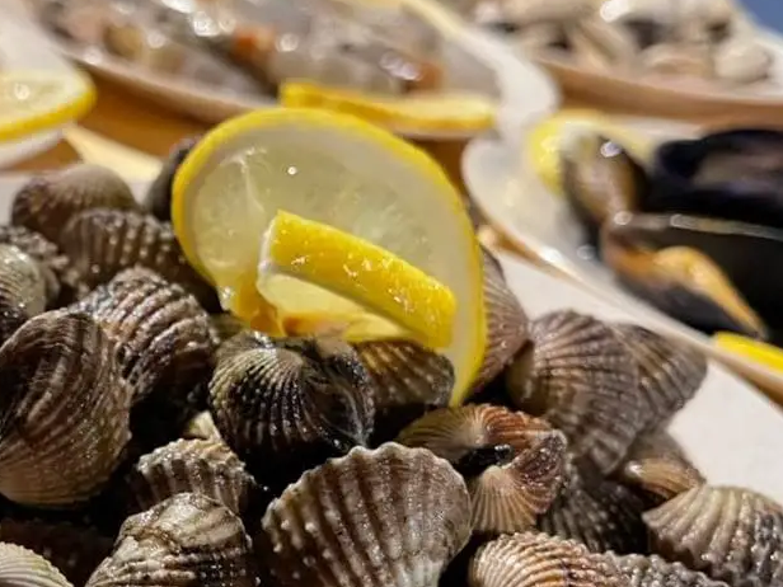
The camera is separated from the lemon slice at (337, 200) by thirty-five centimetres.
